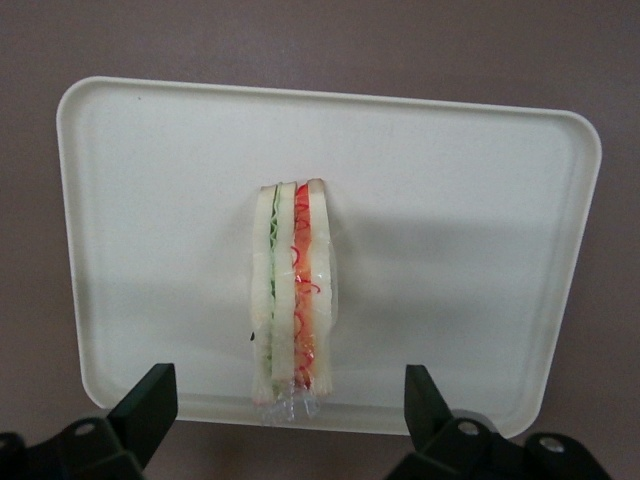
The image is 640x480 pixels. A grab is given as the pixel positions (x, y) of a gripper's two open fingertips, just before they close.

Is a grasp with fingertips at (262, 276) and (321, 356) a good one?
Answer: No

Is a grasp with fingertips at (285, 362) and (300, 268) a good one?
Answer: No

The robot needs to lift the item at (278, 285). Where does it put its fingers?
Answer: [[238, 289], [348, 284]]

